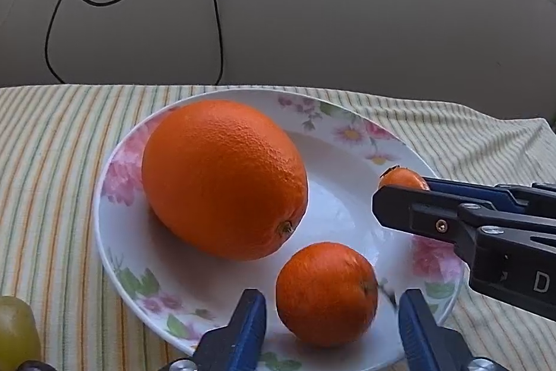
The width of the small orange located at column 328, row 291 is 3.2 centimeters.
